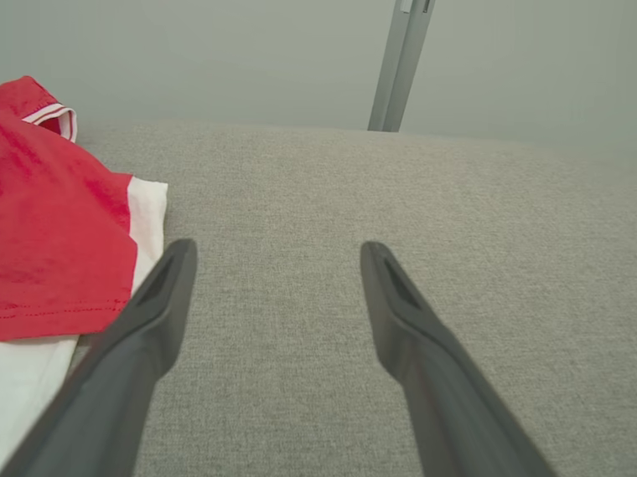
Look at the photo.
Input: Which is farther out, the spot at <99, 8> or the spot at <371, 459>?
Output: Of the pair the spot at <99, 8> and the spot at <371, 459>, the one farther out is the spot at <99, 8>.
Input: Would you say the spot at <586, 276> lies more than 20 inches from where the camera is? Yes or no?
Output: no
Input: What's the length of the vector from the spot at <586, 276> to the spot at <15, 424>? Use inches.
Output: In the real scene, the spot at <586, 276> and the spot at <15, 424> are separated by 13.9 inches, point to point.
Input: For this image, is the camera closer to the spot at <458, 141> or not, when compared with the spot at <12, 341>? Yes or no?
Output: no
Input: What's the depth to the spot at <15, 424>? Use inches.
Output: The spot at <15, 424> lies at roughly 6.2 inches from the camera.
